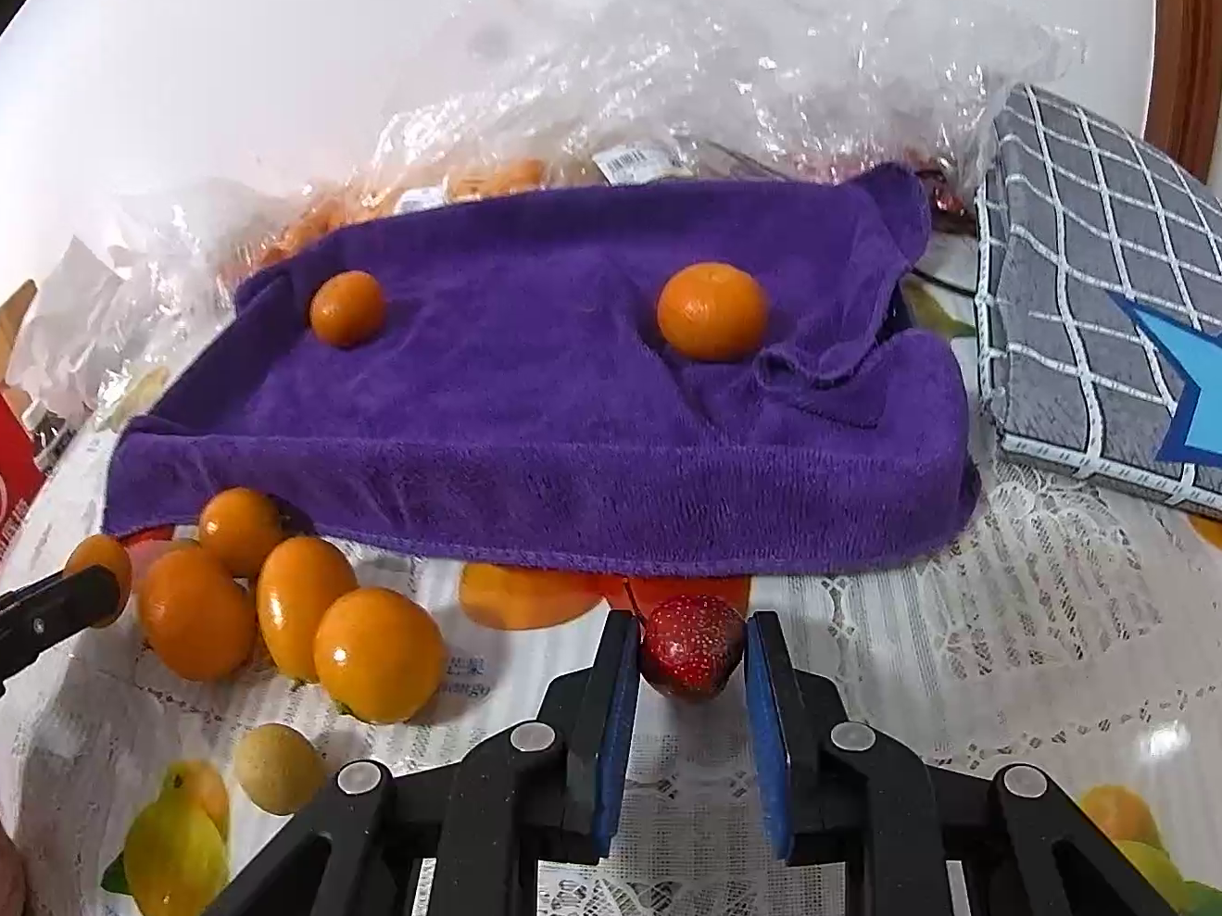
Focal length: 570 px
[request] how wide is the small orange near <714, 306>, more than 4 inches? Write 1 for yes and 0 for no.
[reply] 0
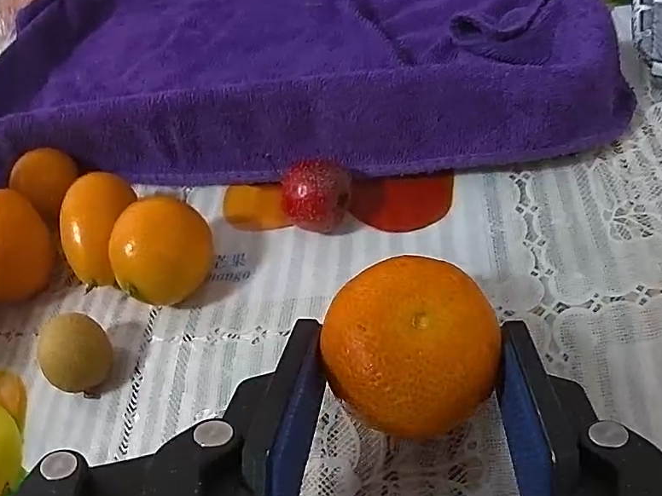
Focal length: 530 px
[request] how wide is the red fruit, more than 0.4 inches? Write 1 for yes and 0 for no.
[reply] 1
